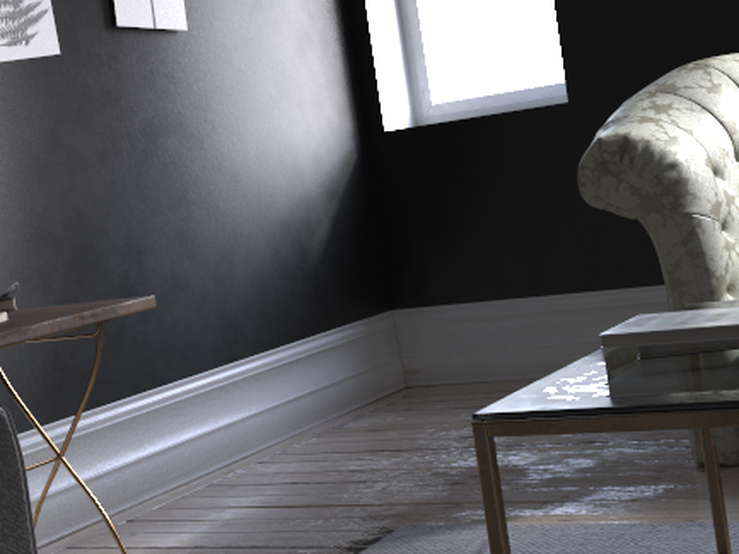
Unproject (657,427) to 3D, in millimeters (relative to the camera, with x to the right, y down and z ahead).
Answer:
(396, 205, 2105)

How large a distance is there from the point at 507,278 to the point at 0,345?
327 centimetres

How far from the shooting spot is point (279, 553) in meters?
3.91

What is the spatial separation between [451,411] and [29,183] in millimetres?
1919

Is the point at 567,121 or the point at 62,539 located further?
the point at 567,121

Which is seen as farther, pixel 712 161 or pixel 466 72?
pixel 466 72

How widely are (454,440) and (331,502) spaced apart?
2.56ft

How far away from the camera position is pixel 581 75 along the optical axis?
19.4 feet

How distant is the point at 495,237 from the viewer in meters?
6.19

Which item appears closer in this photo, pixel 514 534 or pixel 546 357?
pixel 514 534

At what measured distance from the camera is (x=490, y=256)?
6210 mm

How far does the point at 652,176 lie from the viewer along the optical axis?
13.5 ft

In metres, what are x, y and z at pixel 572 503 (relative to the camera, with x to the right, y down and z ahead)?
(0.53, 0.59, 4.00)

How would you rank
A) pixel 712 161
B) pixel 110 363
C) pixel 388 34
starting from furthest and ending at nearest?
pixel 388 34
pixel 110 363
pixel 712 161

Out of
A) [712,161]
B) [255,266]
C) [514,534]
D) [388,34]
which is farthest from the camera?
[388,34]

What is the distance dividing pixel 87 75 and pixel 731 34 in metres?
2.41

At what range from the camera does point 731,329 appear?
240cm

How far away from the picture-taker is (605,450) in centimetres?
459

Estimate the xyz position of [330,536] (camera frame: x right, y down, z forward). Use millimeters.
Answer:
(-104, 679, 4016)

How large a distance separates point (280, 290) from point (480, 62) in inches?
58.4

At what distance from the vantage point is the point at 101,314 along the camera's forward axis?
351 centimetres

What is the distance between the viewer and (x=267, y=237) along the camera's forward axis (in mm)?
5657

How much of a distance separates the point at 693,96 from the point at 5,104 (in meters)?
2.05
